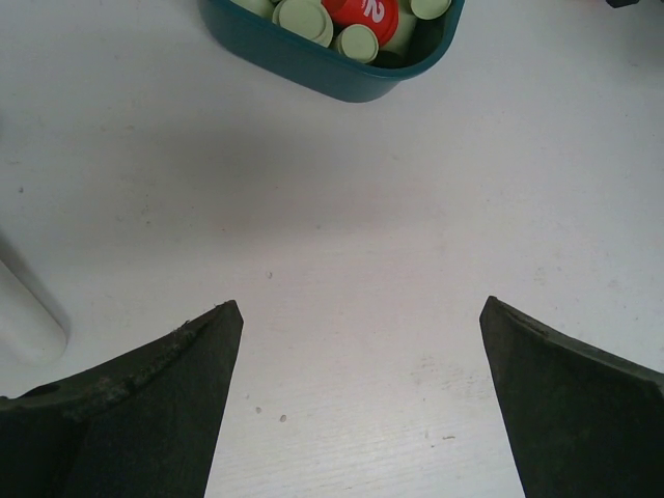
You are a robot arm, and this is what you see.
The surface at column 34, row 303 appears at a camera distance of 21.8 centimeters.
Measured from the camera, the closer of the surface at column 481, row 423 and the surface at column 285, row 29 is the surface at column 285, row 29.
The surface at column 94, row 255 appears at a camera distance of 23.5 centimeters.
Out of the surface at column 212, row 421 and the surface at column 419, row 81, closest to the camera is the surface at column 212, row 421.
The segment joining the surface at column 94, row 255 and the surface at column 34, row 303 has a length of 3.8 centimeters.
